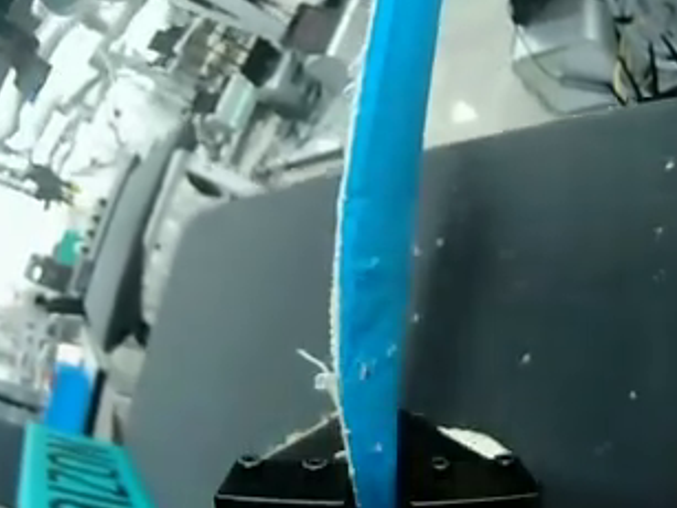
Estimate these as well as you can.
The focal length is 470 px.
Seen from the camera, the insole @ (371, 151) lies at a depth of 6.7 cm.
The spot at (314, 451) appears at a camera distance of 8.9 cm.
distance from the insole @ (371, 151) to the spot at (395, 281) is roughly 2.0 cm
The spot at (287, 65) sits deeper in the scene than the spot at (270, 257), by 175.8 cm.
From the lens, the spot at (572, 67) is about 80.5 cm away.
